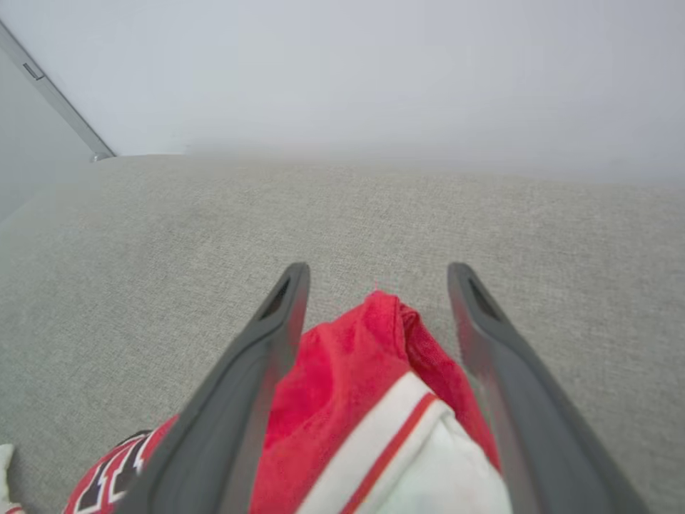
Q1. What depth does the camera see point (140, 191) at?
A) 21 centimetres
B) 43 centimetres
A1. B) 43 centimetres

Q2. What's the depth of point (3, 146) in this frame?
A) 41 centimetres
B) 74 centimetres
A2. B) 74 centimetres

Q3. Of point (619, 157) and point (454, 207), which has the smaller depth?
A) point (619, 157)
B) point (454, 207)
A3. B) point (454, 207)

